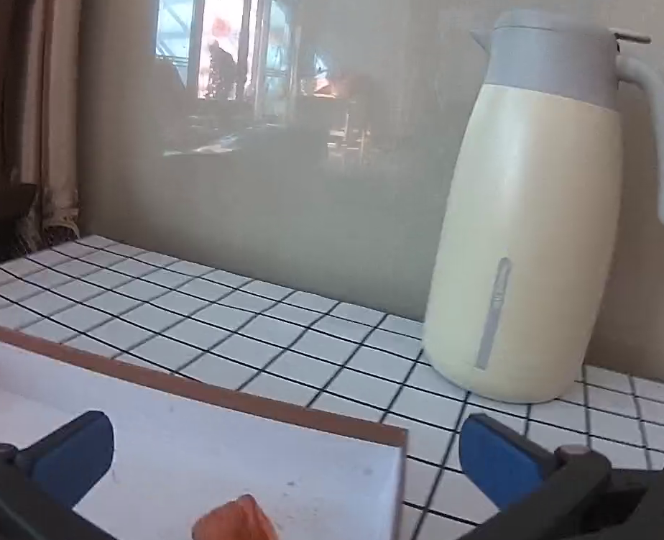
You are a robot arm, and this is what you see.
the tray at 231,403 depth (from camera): 26.3 centimetres
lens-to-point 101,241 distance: 60.6 centimetres
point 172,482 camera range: 24.9 centimetres
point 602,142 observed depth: 32.2 centimetres
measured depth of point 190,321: 43.6 centimetres
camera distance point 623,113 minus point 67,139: -20.8 centimetres
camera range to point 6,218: 56.4 centimetres
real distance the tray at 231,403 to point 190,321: 18.8 centimetres
